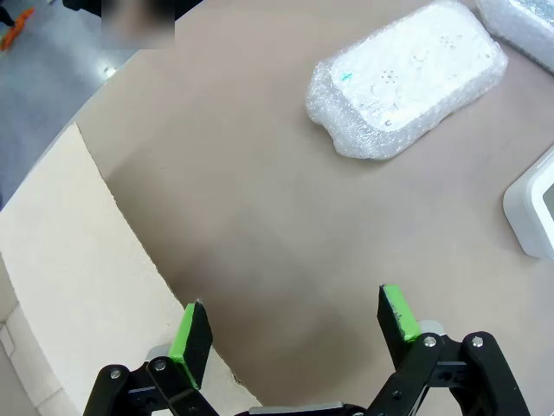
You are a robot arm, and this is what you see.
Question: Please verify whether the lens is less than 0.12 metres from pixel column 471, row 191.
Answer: no

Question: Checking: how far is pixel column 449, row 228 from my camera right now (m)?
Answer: 0.225 metres

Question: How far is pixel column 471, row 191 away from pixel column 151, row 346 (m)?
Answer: 0.256 metres

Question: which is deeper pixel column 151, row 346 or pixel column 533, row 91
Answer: pixel column 533, row 91

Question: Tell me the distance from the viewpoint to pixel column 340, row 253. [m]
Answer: 0.239 metres

